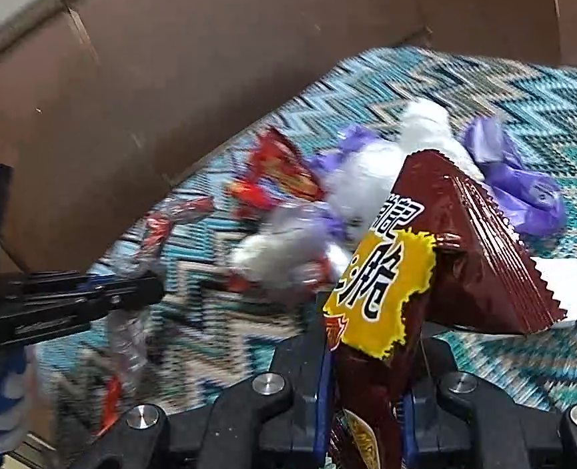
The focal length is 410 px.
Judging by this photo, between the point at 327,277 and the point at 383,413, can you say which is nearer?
the point at 383,413

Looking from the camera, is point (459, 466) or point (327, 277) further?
point (327, 277)

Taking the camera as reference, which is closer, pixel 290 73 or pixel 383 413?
pixel 383 413

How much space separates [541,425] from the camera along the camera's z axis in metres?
0.061

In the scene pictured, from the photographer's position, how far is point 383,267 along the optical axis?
0.301 feet

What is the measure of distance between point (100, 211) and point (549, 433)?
596 millimetres

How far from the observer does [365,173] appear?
0.760 feet

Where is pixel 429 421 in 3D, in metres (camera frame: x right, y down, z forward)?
(0.025, 0.036, 0.068)

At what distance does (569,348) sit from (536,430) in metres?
0.144

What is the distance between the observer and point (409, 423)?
0.069 metres

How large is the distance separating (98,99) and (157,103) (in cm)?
8.7

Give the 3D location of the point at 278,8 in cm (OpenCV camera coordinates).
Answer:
(-2.7, -34.2, 56.1)

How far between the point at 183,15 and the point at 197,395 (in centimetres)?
48.2

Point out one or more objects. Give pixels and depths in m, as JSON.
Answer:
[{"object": "white tissue", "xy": [569, 291], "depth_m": 0.169}, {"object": "yellow label", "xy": [409, 271], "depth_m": 0.086}]

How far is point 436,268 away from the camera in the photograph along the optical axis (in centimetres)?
8.4

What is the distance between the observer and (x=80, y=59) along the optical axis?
0.458m

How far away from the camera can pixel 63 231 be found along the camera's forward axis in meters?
0.536

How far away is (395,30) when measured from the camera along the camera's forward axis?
68.0 cm
